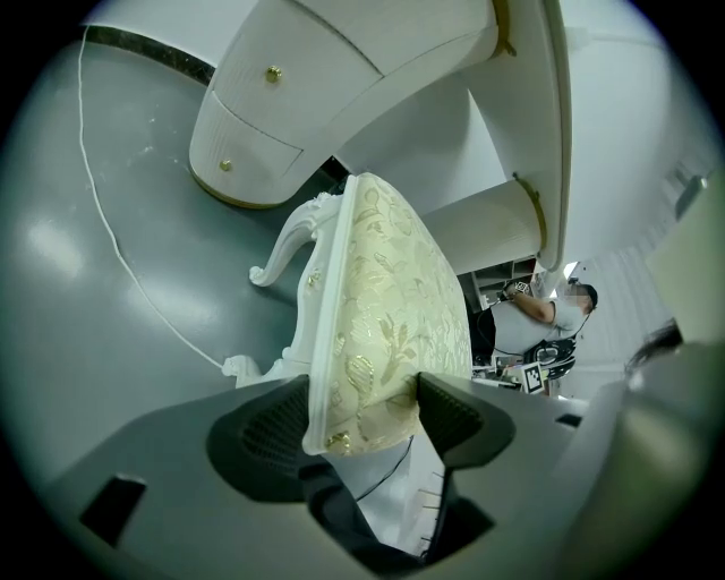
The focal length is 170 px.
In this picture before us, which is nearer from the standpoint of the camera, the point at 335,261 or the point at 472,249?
the point at 335,261

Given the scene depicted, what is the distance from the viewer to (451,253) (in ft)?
1.885

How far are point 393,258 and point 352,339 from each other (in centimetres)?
5.8

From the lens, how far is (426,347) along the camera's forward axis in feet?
0.355

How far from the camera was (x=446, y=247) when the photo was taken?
570 millimetres

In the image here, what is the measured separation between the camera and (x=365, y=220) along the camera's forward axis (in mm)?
111

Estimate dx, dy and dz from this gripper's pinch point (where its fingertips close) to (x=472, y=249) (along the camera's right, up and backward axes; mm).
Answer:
(371, 187, -423)

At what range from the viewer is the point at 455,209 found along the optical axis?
524mm

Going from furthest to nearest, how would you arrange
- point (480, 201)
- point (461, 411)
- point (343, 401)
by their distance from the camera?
1. point (480, 201)
2. point (343, 401)
3. point (461, 411)

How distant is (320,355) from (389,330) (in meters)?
0.040

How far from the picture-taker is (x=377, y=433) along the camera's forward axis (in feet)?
0.249

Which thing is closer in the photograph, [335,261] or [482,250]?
[335,261]

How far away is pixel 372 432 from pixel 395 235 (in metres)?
0.123

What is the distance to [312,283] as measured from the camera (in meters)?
0.108

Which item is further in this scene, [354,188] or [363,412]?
[354,188]

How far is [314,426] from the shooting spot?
68 mm

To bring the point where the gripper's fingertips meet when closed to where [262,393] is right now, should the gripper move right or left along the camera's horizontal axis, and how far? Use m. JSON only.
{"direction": "left", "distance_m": 0.047}

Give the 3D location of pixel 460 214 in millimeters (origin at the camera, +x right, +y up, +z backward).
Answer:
(326, 249, -511)

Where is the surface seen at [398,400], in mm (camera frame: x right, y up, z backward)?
(19, -62, -84)

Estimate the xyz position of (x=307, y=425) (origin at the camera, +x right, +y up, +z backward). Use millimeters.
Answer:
(-28, -69, -70)

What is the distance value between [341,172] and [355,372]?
0.860 m

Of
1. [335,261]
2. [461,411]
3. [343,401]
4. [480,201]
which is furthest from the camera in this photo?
[480,201]

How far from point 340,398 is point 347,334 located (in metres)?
0.031

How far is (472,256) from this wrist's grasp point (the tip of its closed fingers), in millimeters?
609

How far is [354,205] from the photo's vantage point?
11.5 centimetres

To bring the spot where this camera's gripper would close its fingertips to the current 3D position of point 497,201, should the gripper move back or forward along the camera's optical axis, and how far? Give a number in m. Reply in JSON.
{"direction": "forward", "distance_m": 0.319}

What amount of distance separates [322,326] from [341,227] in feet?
0.211
